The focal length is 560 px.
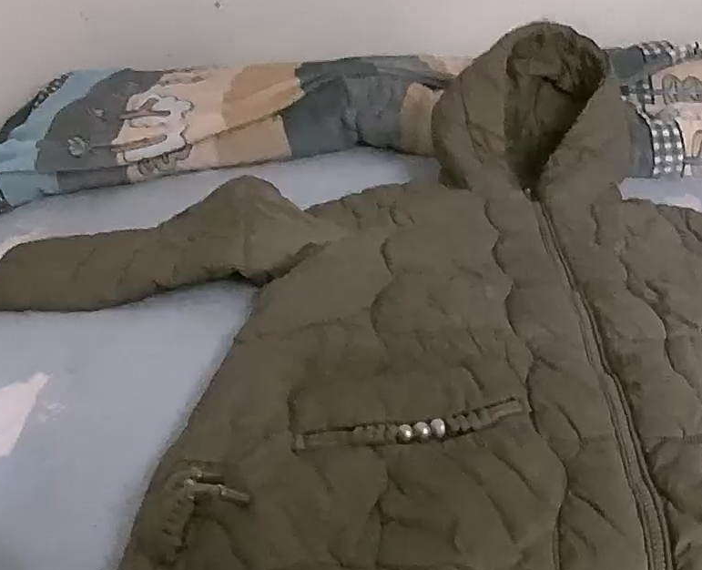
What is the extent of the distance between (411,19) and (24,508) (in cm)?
107.1

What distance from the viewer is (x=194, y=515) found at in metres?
0.240

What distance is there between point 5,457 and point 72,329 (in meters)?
0.197

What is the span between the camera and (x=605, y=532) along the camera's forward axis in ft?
0.671

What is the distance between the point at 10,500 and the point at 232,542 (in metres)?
0.206

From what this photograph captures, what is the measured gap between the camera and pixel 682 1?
3.368 ft

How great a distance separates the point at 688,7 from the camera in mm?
1034

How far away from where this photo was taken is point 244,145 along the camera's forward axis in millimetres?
884

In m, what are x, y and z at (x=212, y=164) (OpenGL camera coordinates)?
(-0.224, 0.204, -0.892)

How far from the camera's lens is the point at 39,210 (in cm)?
87.2

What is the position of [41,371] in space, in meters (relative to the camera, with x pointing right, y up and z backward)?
(-0.291, -0.066, -0.467)

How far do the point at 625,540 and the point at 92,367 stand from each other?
442 mm

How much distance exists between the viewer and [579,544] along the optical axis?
8.00 inches

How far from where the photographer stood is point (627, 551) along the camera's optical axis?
195 millimetres

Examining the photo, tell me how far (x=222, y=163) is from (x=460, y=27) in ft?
1.873

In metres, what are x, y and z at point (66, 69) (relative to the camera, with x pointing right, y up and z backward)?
(-0.576, 0.477, -1.002)

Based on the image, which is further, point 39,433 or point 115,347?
point 115,347

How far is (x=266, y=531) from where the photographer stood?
0.753ft

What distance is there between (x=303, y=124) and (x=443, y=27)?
43.3 centimetres
